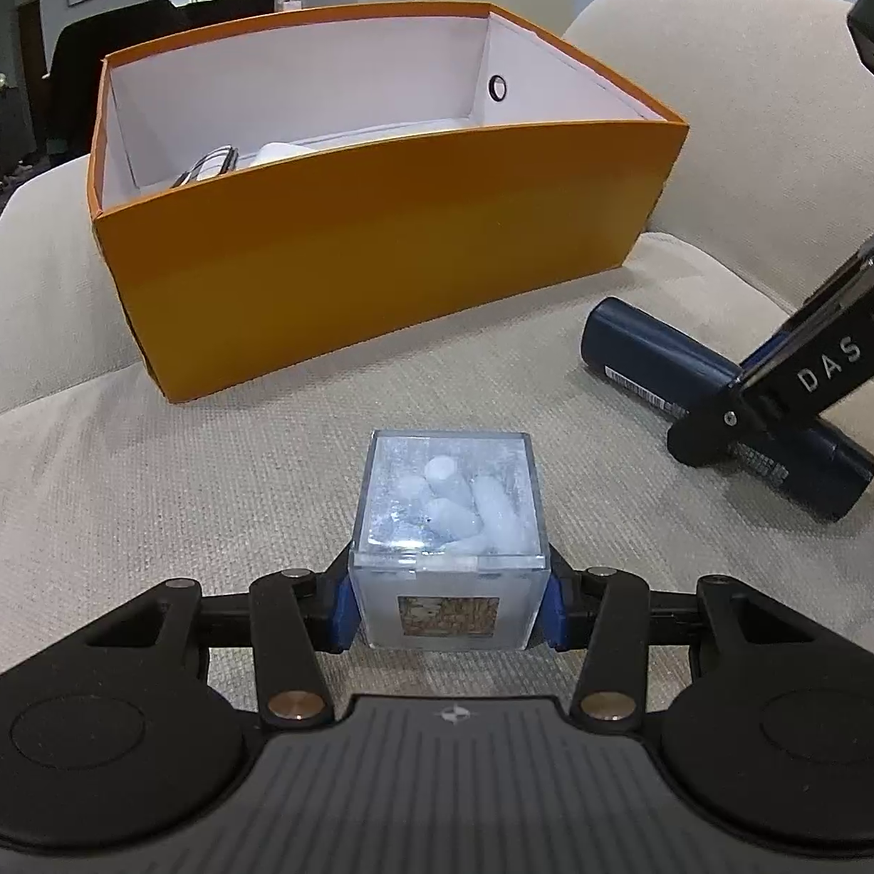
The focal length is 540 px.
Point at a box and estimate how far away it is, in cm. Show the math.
Position in the image: (449, 563)
Edges: (352, 539), (547, 542)
Apparent span = √((547 − 352)² + (542 − 539)²) = 195 px
True span ≈ 4.1 cm
Depth = focal length × true span ÷ apparent span = 540 × 4.1 ÷ 195 = 11.4 cm
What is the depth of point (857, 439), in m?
0.210
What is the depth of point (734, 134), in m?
0.348
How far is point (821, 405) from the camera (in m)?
0.135
